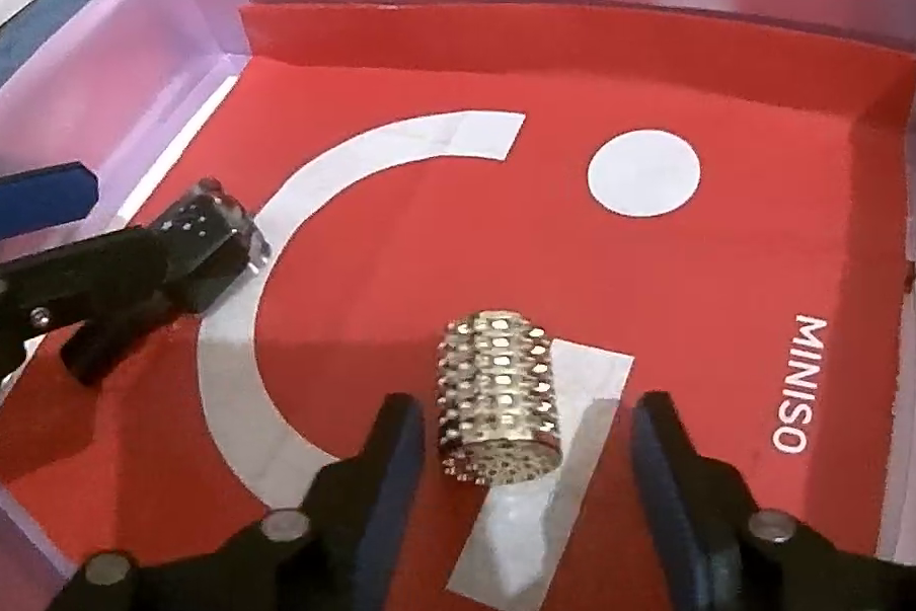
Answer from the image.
**Question:** Any idea how wide the gold studded cylinder at 498,391 is? Report lengths in centimeters.
**Answer:** 2.5 cm

**Question:** What is the longest dimension of the gold studded cylinder at 498,391?
[A] 8.0 cm [B] 3.9 cm
**Answer:** B

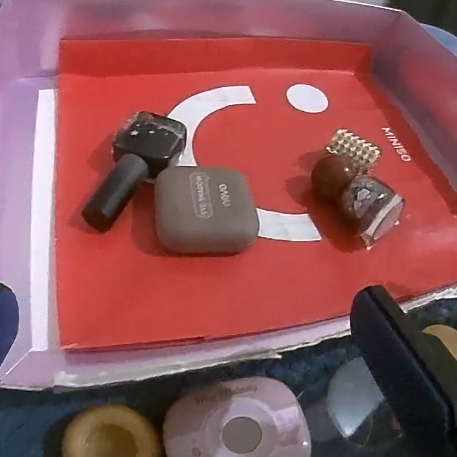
**Question:** Any idea how wide the grey compact at 206,213 is?
[A] 10.1 cm [B] 4.8 cm [C] 44.4 cm [D] 21.2 cm
**Answer:** B

